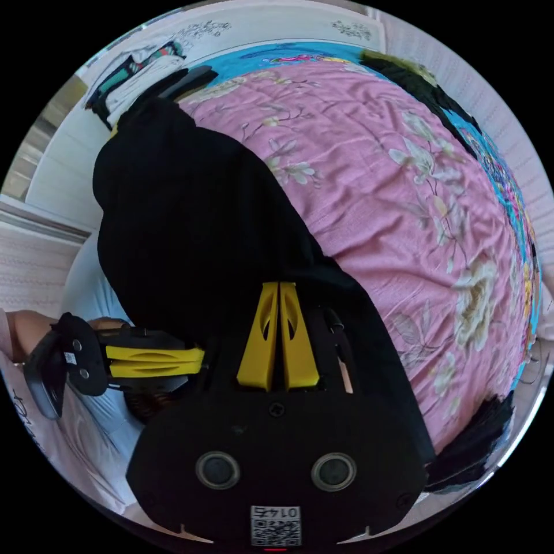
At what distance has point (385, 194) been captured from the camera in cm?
17.1

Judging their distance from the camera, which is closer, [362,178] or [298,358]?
[298,358]

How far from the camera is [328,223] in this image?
17.2cm

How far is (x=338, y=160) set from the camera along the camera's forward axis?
175 millimetres

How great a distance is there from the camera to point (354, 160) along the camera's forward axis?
0.571 feet

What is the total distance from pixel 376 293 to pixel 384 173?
17.8 centimetres

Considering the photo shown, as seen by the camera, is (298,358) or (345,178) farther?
(345,178)

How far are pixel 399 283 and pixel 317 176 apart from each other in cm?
16.8

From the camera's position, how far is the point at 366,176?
173 mm

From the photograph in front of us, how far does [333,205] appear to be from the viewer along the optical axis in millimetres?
172

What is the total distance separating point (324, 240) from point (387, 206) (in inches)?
4.23

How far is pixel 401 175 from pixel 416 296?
0.183 meters

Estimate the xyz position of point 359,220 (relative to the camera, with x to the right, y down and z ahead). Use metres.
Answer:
(0.099, -0.075, 0.170)

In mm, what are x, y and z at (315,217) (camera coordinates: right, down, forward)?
(44, -75, 173)

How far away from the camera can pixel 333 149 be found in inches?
6.93

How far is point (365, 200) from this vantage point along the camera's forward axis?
171mm

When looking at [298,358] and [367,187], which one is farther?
[367,187]

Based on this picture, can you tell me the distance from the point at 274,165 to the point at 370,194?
131 mm

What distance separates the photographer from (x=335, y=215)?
17.2 cm

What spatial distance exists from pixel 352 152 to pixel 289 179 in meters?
0.115

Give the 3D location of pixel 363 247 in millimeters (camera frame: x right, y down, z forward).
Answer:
(101, -41, 169)
